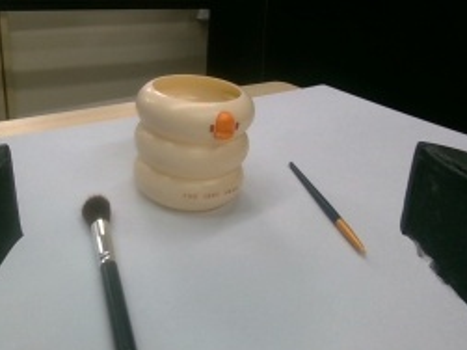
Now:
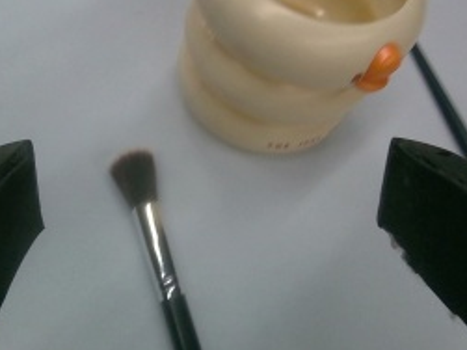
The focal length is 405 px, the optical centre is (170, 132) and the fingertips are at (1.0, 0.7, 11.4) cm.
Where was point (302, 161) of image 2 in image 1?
[216, 218]
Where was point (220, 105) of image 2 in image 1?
[155, 172]
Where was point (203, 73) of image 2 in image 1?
[146, 155]
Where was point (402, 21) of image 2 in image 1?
[234, 105]
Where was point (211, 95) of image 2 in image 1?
[151, 169]
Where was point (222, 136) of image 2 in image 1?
[159, 199]
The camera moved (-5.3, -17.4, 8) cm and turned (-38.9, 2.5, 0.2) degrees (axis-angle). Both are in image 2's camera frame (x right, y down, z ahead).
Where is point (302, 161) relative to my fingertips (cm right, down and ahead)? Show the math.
In image 1: (216, 218)
Lens distortion: small
Without the rotation = (216, 218) rotated by (38.9, -2.5, -0.2) degrees = (201, -74)
Shift in y = -74 - 161 = -235 px
Pixels from centre = -74 - 132 = -206 px
Depth = (focal length × move down - pixels from centre × move ahead) / shift = (405 × (-17.4) - (-206) × 8) / (-235) = (-7047 - (-1648)) / (-235) = -5399 / (-235) = 23.0 cm
Right of the camera = (x - centre x) × depth / focal length = (302 - 170) × 23.0 / 405 = 7.5 cm
Down from the camera = (y - centre y) × depth / focal length = (161 - 132) × 23.0 / 405 = 1.6 cm
Offset = (right, down, depth) - fingertips = (7.5, 1.6, 23.0) - (1.0, 0.7, 11.4) = (6.5, 0.9, 11.6) cm
Is that point where the fingertips would close? no
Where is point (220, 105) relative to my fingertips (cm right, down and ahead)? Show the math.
In image 1: (155, 172)
Lens distortion: small
Without the rotation = (155, 172) rotated by (38.9, -2.5, -0.2) degrees = (132, -134)
Shift in y = -134 - 105 = -239 px
Pixels from centre = -134 - 132 = -266 px
Depth = (focal length × move down - pixels from centre × move ahead) / shift = (405 × (-17.4) - (-266) × 8) / (-239) = (-7047 - (-2128)) / (-239) = -4919 / (-239) = 20.6 cm
Right of the camera = (x - centre x) × depth / focal length = (220 - 170) × 20.6 / 405 = 2.5 cm
Down from the camera = (y - centre y) × depth / focal length = (105 - 132) × 20.6 / 405 = -1.4 cm
Offset = (right, down, depth) - fingertips = (2.5, -1.4, 20.6) - (1.0, 0.7, 11.4) = (1.5, -2.1, 9.2) cm
Is that point where the fingertips would close? no
